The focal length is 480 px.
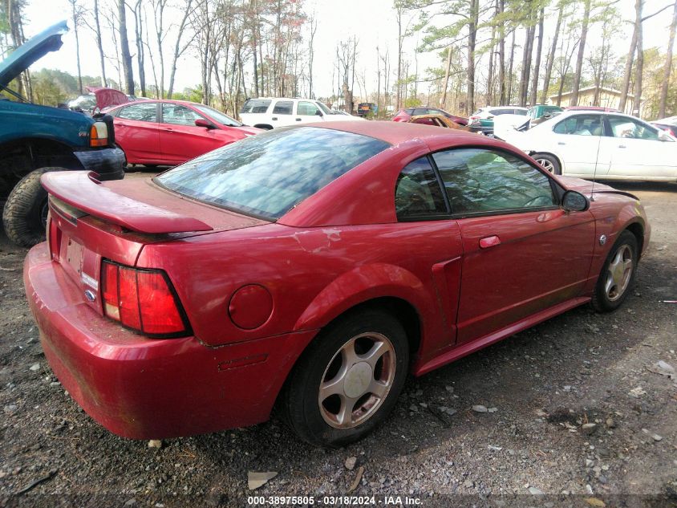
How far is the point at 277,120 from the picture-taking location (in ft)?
52.8

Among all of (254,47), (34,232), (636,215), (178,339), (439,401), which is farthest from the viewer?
(254,47)

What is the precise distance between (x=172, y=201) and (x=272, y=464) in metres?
1.31

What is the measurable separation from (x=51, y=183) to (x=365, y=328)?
157cm

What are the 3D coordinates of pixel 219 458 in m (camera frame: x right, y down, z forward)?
(-0.52, 0.90, 2.10)

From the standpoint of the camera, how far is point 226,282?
1672 mm

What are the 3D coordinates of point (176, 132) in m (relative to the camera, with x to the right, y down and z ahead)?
(-3.22, -2.40, 9.45)

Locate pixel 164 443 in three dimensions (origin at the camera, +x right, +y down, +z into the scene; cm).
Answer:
(-79, 86, 217)

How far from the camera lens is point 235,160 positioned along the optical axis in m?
2.67

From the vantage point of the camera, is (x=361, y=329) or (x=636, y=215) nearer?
(x=361, y=329)

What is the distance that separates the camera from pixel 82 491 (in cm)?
187

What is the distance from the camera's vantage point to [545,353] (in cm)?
315

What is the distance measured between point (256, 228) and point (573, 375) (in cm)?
218

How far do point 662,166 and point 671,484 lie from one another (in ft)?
30.9

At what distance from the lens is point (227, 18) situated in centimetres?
2547

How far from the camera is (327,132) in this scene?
8.91 ft

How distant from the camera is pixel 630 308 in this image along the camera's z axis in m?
3.91

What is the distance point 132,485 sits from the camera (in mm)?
1906

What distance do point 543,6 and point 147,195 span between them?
94.5ft

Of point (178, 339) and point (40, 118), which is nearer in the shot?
point (178, 339)

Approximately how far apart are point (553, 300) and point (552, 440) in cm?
114

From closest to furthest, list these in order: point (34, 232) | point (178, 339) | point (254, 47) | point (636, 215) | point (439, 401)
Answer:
point (178, 339) → point (439, 401) → point (636, 215) → point (34, 232) → point (254, 47)

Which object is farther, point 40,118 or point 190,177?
point 40,118
